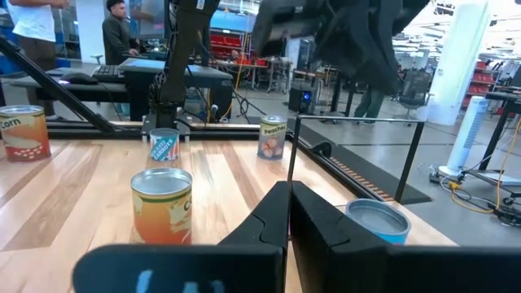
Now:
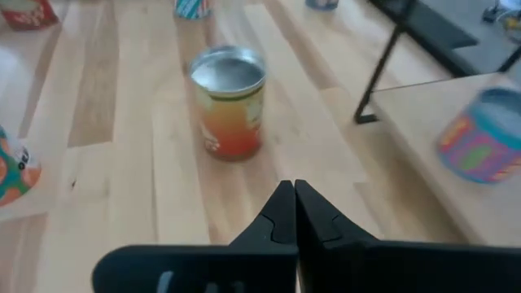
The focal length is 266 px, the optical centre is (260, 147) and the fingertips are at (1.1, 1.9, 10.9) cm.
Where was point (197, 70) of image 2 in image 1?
[136, 179]
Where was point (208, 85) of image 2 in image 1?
[141, 189]
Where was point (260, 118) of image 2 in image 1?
[188, 226]
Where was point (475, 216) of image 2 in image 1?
out of view
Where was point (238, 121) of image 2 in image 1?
[162, 223]
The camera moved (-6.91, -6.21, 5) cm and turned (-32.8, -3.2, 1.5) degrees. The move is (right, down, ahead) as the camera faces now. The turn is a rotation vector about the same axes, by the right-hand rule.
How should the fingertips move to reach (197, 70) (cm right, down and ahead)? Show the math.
Same point in image 1: (136, 179)
Lens distortion: small
Without the rotation = (136, 179) rotated by (32.8, 3.2, -1.5) degrees = (142, 22)
Shift in x = 142 - 197 = -55 px
Pixels from centre = 142 - 260 = -118 px
Depth = (focal length * move right - pixels from centre * move ahead) / shift = (266 * (-6.91) - (-118) * 5) / (-55) = (-1838.06 - (-590)) / (-55) = -1248.06 / (-55) = 22.7 cm
Right of the camera = (x - centre x) * depth / focal length = (197 - 260) * 22.7 / 266 = -5.4 cm
Down from the camera = (y - centre y) * depth / focal length = (70 - 147) * 22.7 / 266 = -6.6 cm
Offset = (right, down, depth) - fingertips = (-5.4, -6.6, 22.7) - (1.1, 1.9, 10.9) = (-6.5, -8.5, 11.8) cm
Between the fingers? no
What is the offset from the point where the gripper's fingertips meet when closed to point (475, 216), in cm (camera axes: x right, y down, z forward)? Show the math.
Same point in image 1: out of view, so can't triangulate
Depth by eye ≈ 20.2 cm
Right of the camera ≈ 16.6 cm
Down from the camera ≈ 5.4 cm
Offset = (right, down, depth) - fingertips = (16.6, 5.4, 20.2) - (1.1, 1.9, 10.9) = (15.5, 3.5, 9.3) cm
Between the fingers? no
